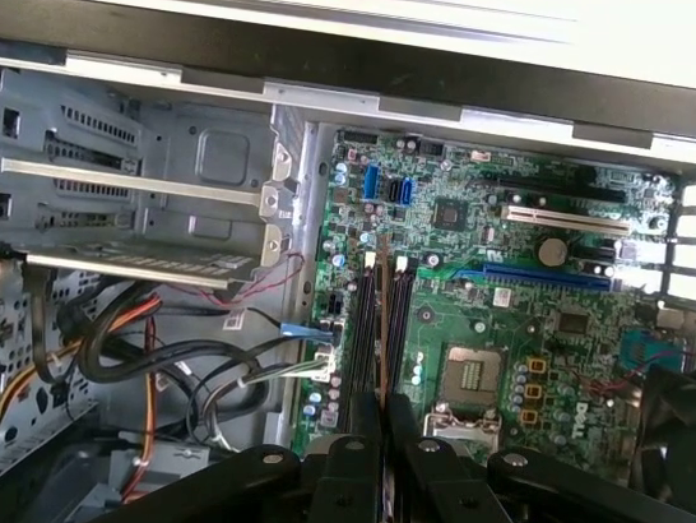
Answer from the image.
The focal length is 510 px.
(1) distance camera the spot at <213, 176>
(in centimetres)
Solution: I'd estimate 35.6 centimetres.
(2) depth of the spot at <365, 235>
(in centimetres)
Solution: 33.8 centimetres, roughly.
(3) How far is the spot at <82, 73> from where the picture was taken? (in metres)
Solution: The camera is 0.189 metres from the spot at <82, 73>.
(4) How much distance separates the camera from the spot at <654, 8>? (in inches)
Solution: I'd say 13.9 inches.
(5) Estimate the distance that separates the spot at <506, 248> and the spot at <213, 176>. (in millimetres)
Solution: Around 212 millimetres, point to point.
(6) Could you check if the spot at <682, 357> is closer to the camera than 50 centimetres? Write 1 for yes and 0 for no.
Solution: 1
